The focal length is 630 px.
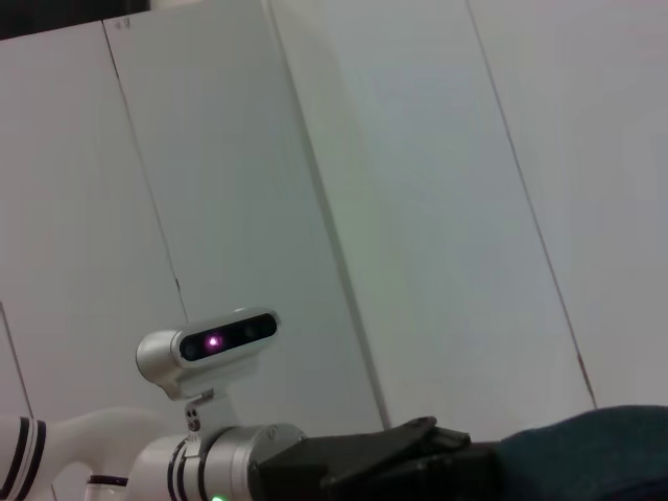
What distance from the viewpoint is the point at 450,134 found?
793mm

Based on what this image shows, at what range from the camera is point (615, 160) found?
1.837ft

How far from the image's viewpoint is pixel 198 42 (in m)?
1.340

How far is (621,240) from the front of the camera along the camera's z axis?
58.0cm

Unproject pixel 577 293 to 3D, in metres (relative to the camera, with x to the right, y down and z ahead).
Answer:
(0.246, 0.043, 0.660)

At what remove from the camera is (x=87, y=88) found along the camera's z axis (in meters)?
1.299

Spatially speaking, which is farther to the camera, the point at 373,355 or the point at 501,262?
the point at 373,355

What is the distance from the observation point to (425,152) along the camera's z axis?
86.3 centimetres

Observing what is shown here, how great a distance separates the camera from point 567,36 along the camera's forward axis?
1.864 ft

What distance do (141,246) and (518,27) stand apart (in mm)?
928

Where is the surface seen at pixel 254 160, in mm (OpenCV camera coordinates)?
(-186, -199, 1356)

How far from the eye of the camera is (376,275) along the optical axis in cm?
119.2

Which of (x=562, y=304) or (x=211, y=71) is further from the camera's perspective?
(x=211, y=71)

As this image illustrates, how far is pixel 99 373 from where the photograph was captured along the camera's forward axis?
1301mm

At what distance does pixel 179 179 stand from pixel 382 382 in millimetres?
610

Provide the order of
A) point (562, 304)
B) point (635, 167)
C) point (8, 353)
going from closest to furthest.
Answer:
point (635, 167)
point (562, 304)
point (8, 353)

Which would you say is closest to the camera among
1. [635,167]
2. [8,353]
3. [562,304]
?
[635,167]

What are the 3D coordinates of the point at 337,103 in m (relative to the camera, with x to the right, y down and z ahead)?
(-0.006, -0.262, 1.112)

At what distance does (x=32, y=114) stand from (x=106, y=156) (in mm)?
162

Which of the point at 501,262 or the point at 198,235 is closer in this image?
the point at 501,262

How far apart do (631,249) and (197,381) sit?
398 millimetres

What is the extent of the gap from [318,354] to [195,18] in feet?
2.498

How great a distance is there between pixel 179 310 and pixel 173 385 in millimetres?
948
